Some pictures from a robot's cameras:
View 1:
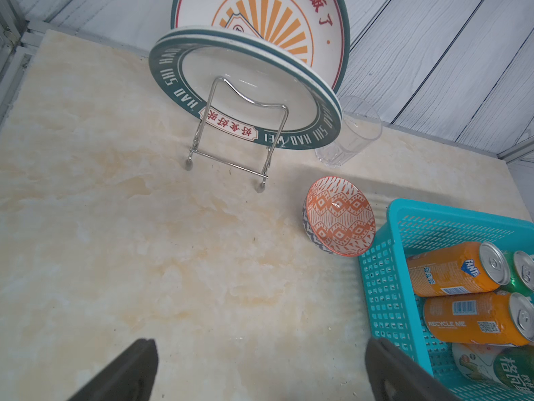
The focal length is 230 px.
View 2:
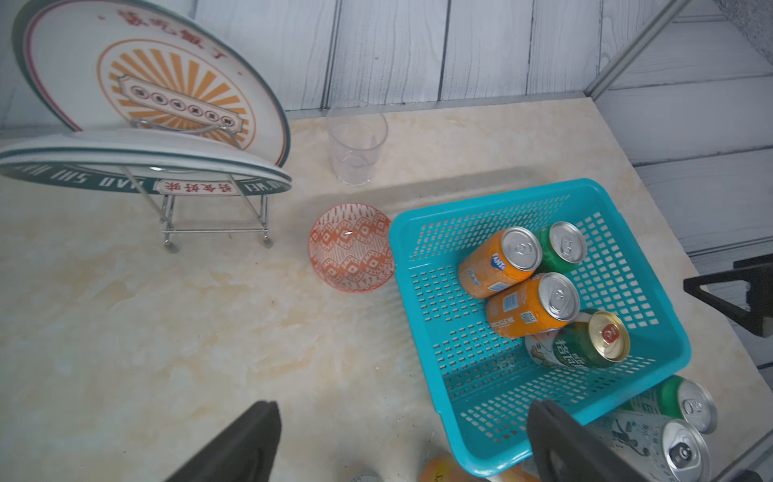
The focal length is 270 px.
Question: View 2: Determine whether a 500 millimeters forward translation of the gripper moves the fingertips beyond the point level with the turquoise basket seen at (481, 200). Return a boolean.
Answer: True

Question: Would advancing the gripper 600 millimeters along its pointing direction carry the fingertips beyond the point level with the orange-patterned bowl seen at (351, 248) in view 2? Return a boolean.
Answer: True

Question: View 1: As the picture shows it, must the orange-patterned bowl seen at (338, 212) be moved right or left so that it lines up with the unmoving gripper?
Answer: left

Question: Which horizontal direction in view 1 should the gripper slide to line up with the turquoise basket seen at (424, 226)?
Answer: right

